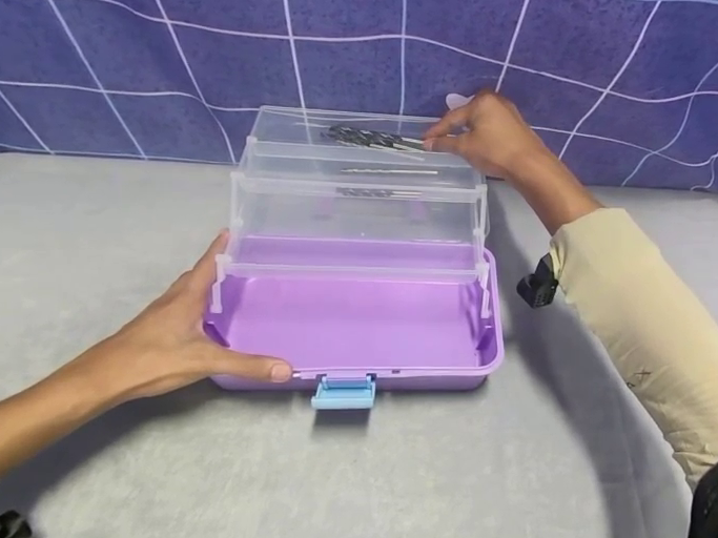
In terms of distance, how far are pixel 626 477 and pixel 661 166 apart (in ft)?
1.40

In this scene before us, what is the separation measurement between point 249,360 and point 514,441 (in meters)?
0.25

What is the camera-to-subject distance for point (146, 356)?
1.363ft

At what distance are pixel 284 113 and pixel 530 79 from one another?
10.50 inches

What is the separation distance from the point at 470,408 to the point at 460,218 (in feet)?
0.83

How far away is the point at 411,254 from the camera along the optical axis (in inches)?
20.57

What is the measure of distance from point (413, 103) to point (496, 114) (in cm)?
13.3

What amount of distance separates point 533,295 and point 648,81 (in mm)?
257

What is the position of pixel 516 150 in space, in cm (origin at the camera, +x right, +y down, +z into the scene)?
(13.7, -11.6, 42.0)

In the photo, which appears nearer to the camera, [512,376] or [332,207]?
[512,376]

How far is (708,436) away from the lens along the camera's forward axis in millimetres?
270

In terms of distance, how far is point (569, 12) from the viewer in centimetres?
37.7

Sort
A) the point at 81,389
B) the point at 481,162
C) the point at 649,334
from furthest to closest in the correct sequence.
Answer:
the point at 481,162
the point at 81,389
the point at 649,334

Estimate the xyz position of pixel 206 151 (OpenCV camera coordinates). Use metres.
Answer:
(-0.185, -0.163, 0.678)

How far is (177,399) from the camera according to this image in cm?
49.0

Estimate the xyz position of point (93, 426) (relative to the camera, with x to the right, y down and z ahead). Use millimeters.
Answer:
(-220, 149, 495)

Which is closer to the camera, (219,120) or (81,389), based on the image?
(81,389)

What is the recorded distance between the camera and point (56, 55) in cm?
55.2

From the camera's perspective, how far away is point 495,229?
59.4cm

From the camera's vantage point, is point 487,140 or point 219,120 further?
point 219,120

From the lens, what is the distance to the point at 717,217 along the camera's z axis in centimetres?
60.1

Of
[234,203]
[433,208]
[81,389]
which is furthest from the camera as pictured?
[433,208]

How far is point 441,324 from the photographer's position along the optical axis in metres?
0.52
